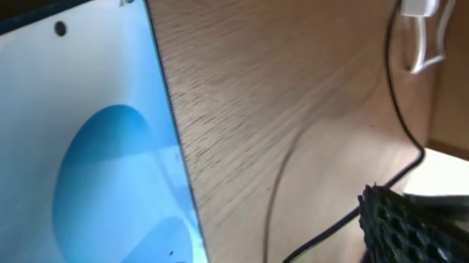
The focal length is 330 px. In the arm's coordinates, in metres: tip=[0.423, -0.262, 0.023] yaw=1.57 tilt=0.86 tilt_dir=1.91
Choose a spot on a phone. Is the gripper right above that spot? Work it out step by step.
Phone: at (36, 146)
Going straight down, the gripper lands at: (153, 170)
Gap right in the image: about -0.037 m
Gap up in the image: about 0.020 m
Image right, in the arm's axes = (cos(yaw), sin(yaw)) = (cos(1.57), sin(1.57)) = (0.001, 1.000)
Image up, in the arm's axes = (-sin(yaw), cos(yaw)) = (-1.000, 0.001)
Move = gap right * image right + gap up * image up = -0.037 * (0.001, 1.000) + 0.020 * (-1.000, 0.001) = (-0.020, -0.037) m
New position = tip + move = (0.423, -0.262) + (-0.020, -0.037) = (0.403, -0.299) m
Length of the move = sqrt((-0.020)^2 + (-0.037)^2) = 0.042 m
Lined up (within 0.02 m)? 0.042 >= 0.02, so no
